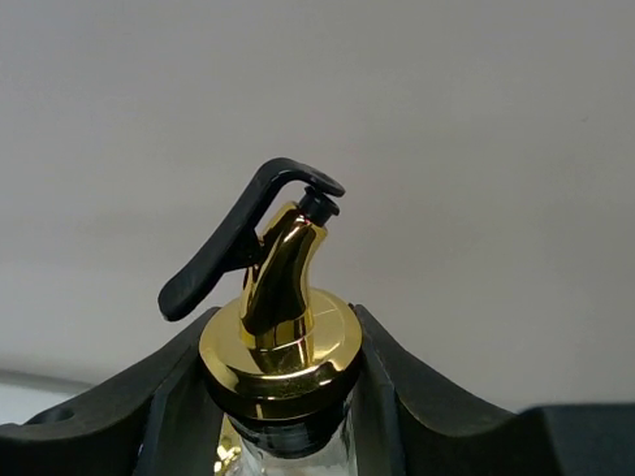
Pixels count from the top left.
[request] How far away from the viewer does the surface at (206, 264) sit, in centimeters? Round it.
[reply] 9 centimeters
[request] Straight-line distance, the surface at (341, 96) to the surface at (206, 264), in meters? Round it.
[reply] 0.30 meters
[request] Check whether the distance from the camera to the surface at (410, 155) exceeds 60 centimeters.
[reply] no
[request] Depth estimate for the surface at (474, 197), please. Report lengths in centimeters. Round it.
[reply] 40 centimeters
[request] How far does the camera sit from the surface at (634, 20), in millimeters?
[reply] 302 millimeters
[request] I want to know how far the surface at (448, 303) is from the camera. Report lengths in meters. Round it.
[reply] 0.47 meters
